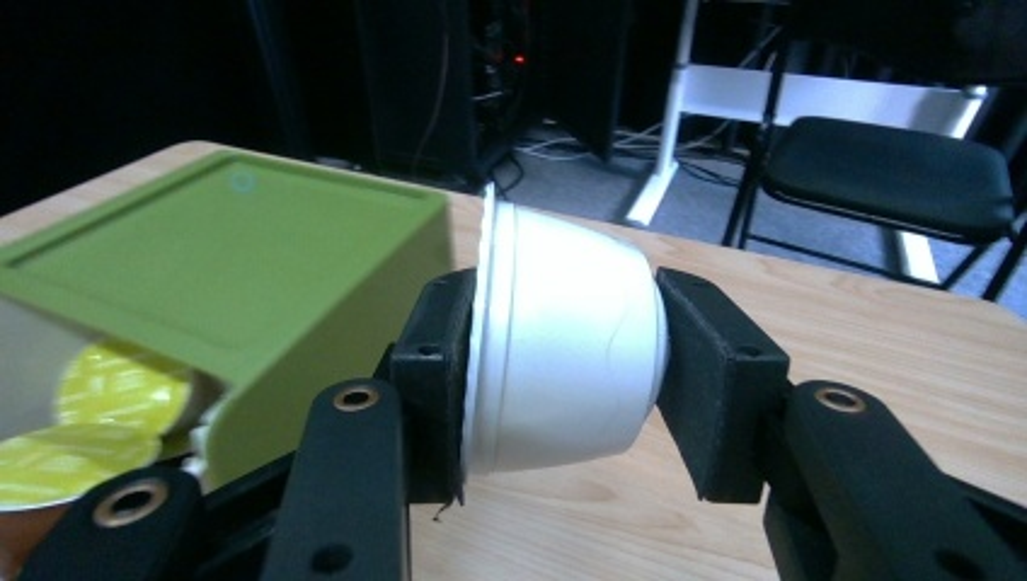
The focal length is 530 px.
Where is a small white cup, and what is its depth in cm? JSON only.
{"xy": [558, 347], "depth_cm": 7.9}
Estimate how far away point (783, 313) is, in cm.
36.3
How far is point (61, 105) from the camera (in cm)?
97.5
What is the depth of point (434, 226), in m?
0.221
